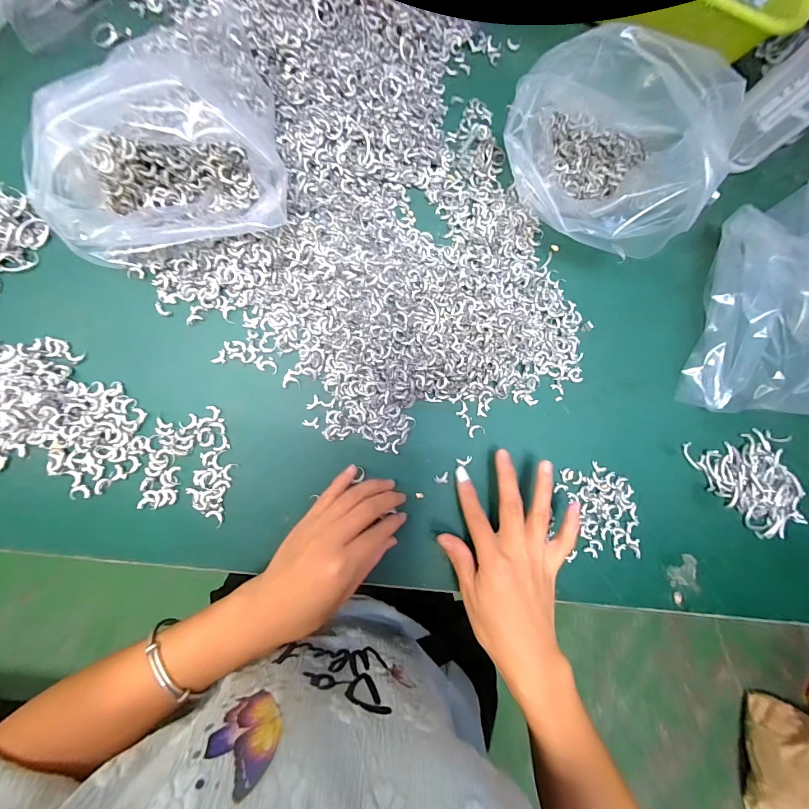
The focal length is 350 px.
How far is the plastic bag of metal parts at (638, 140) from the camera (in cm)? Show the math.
Opposite edges: (513, 100), (728, 173)
Physical span ≈ 19.9 cm
Span in pixels = √((728 − 513)² + (173 − 100)²) = 227 px
Depth = focal length × physical span / span in pixels = 350 × 19.9 / 227 = 30.7 cm
